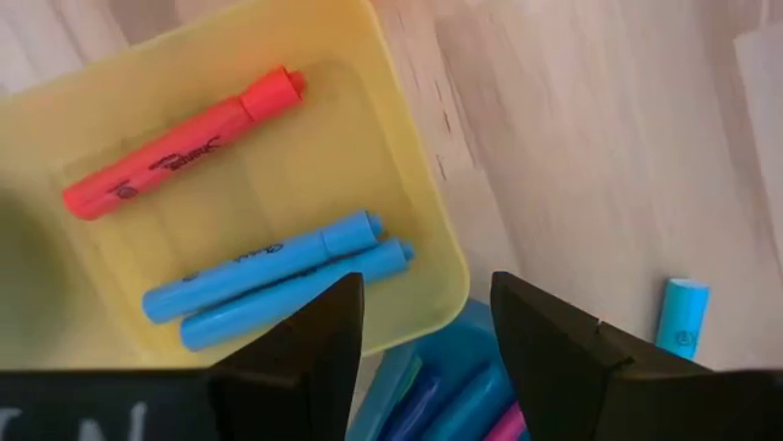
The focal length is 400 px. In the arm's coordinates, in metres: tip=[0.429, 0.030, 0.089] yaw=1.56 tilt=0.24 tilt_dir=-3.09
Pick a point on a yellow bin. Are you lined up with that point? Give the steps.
Yellow bin: at (416, 184)
Where the gripper would land: (417, 241)
Error right in the image ≈ 0.000 m
Error up in the image ≈ 0.029 m
Image right, in the arm's axes = (cos(yaw), sin(yaw)) = (cos(1.56), sin(1.56)) = (0.011, 1.000)
Image up, in the arm's axes = (-sin(yaw), cos(yaw)) = (-1.000, 0.011)
Move = error right × image right + error up × image up = 0.000 × (0.011, 1.000) + 0.029 × (-1.000, 0.011) = (-0.029, 0.000) m
Goal = tip + move = (0.429, 0.030) + (-0.029, 0.000) = (0.400, 0.030) m
Length of the move = √((-0.029)² + 0.000²) = 0.029 m
Lined up (within 0.02 m)? 0.029 ≥ 0.02, so no
